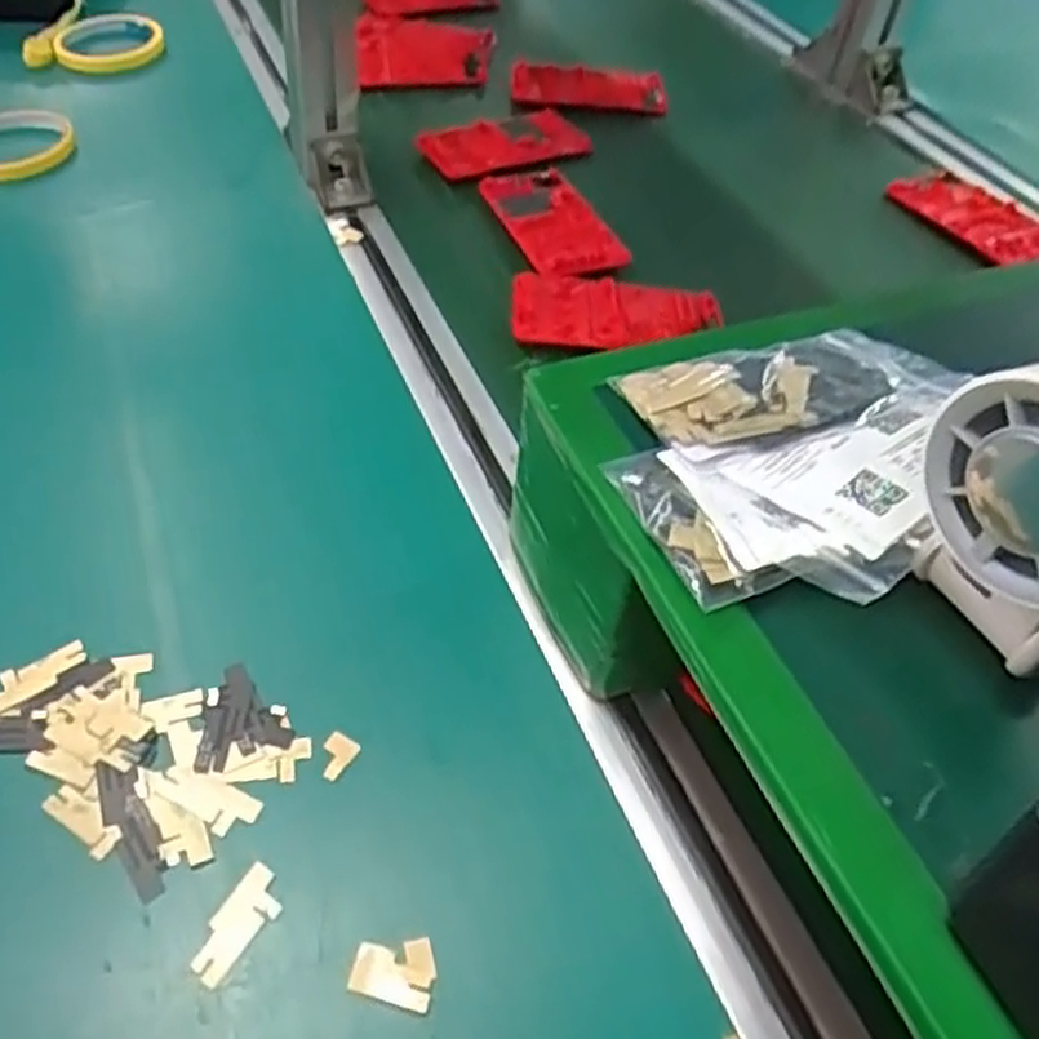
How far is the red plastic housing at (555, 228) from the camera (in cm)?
64.3
